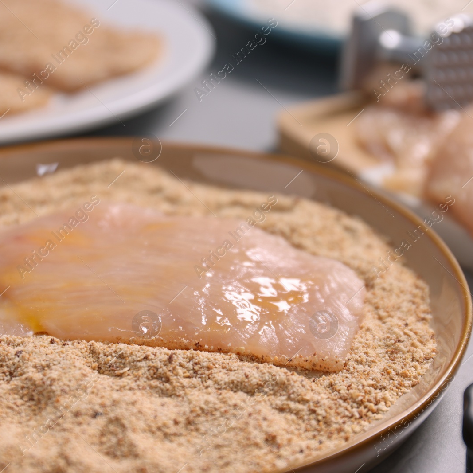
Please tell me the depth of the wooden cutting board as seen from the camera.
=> The depth is 429mm.
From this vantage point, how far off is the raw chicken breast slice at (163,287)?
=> Looks like 299mm.
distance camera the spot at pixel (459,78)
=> I'd estimate 434mm.
